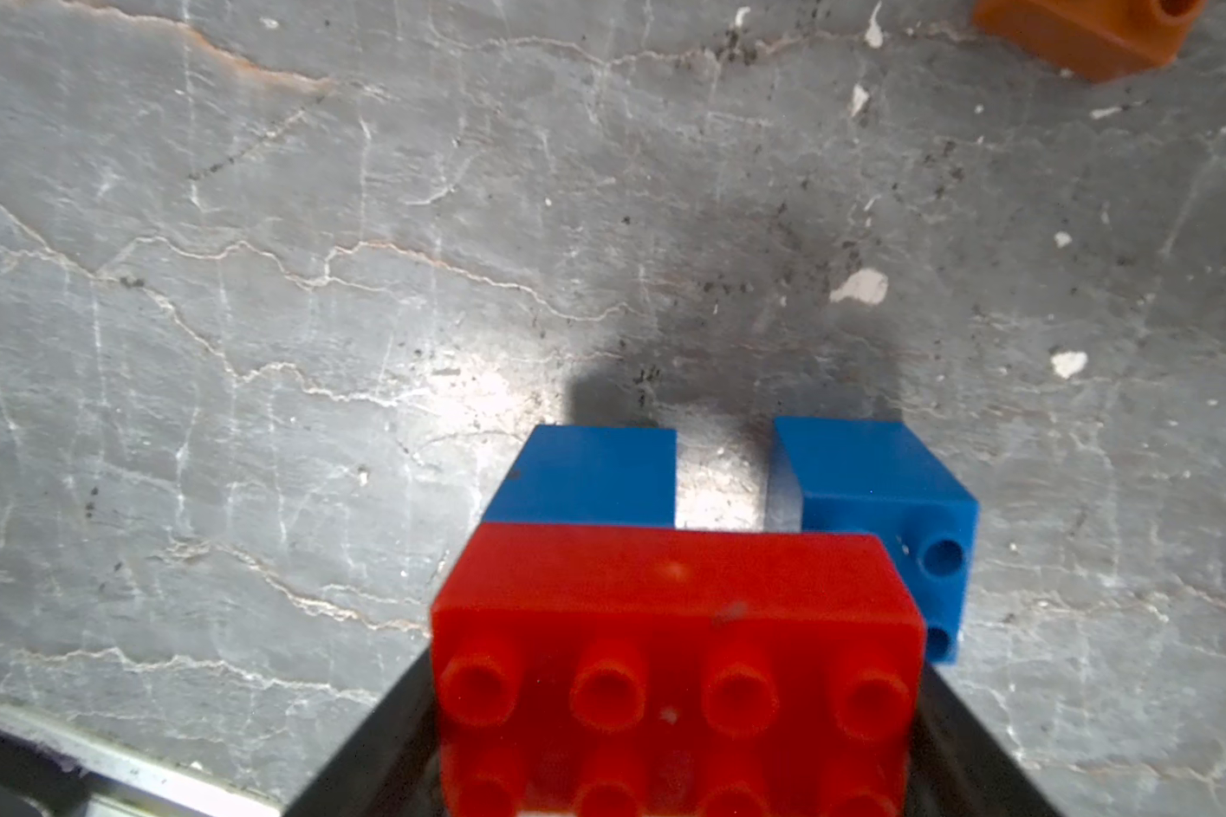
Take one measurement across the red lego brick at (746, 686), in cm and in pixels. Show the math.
Physical size ~ 6.0 cm
Edge pixels: (435, 676), (917, 692)
Size in pixels = sqrt((917 - 435)**2 + (692 - 676)**2) = 482 px
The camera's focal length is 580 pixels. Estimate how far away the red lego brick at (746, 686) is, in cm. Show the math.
Depth = focal length * physical size / size in pixels = 580 * 6.0 / 482 = 7.2 cm
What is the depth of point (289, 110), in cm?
13.0
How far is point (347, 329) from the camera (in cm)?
14.0
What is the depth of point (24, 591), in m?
0.157
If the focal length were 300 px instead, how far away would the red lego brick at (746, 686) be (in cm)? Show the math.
Depth = focal length * physical size / size in pixels = 300 * 6.0 / 482 = 3.7 cm
